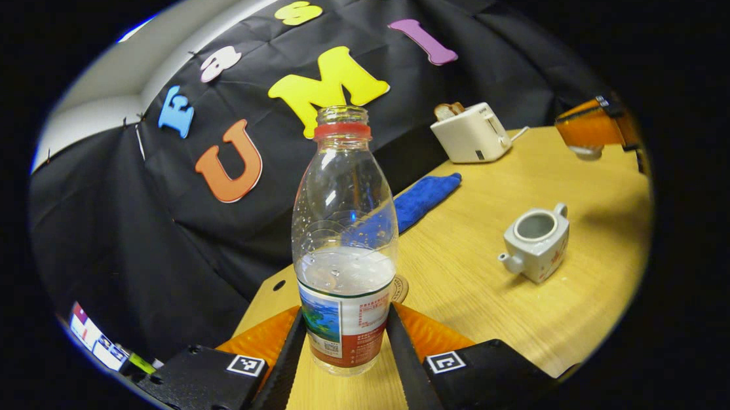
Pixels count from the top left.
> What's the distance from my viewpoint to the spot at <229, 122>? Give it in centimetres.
Somewhere near 60.1 cm.
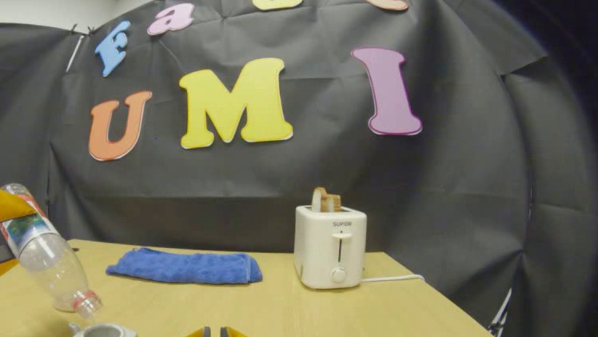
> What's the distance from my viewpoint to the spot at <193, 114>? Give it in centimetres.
Somewhere near 75.2 cm.
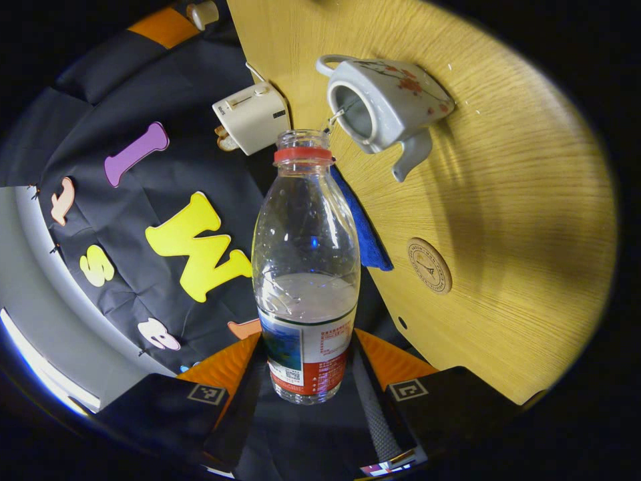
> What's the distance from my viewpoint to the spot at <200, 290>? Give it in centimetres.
Somewhere near 64.3 cm.
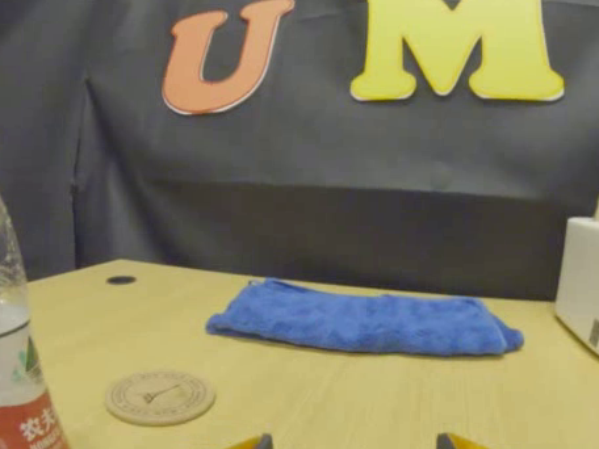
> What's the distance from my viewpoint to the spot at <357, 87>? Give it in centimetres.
Somewhere near 68.1 cm.
